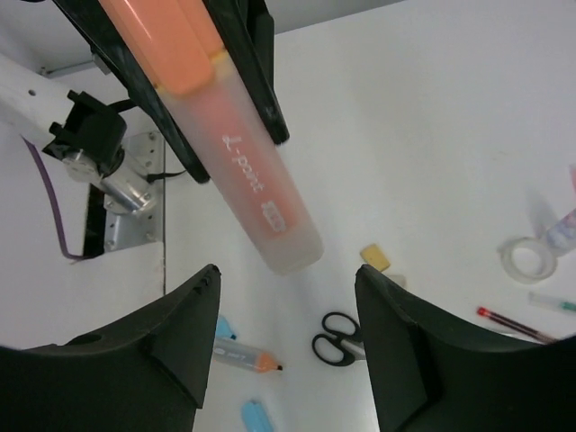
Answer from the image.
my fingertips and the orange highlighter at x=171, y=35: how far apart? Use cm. 9.6
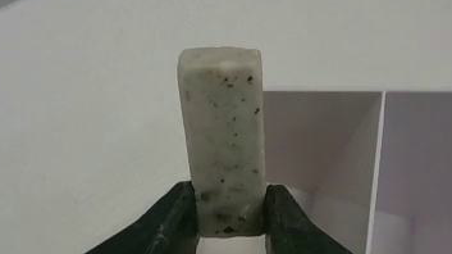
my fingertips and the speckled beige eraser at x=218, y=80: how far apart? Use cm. 4.5
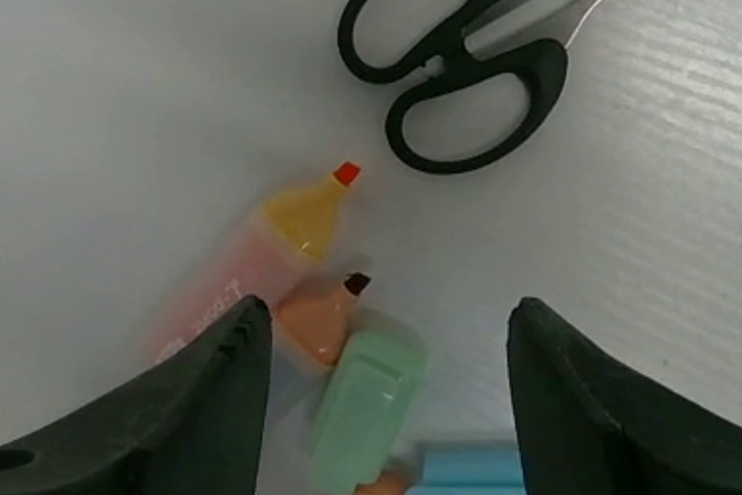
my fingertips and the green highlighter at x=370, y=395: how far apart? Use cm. 6.7
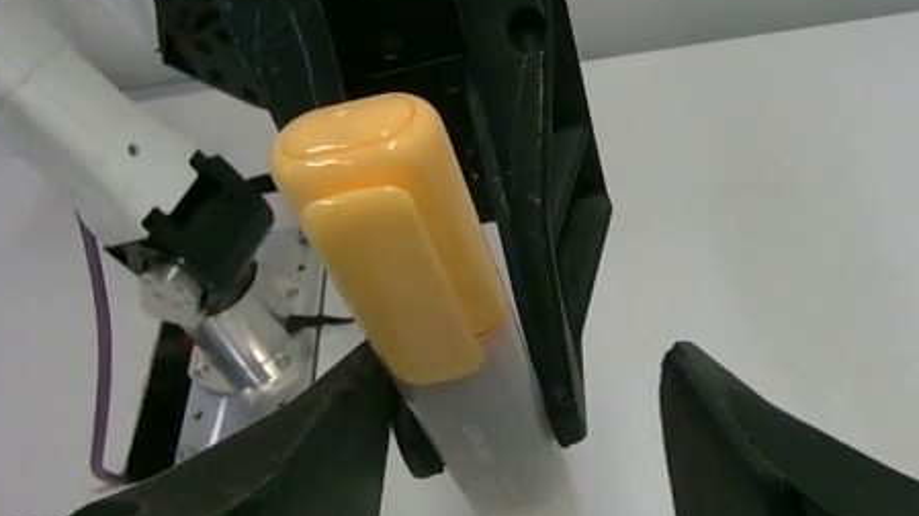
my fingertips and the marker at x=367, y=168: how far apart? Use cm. 6.3
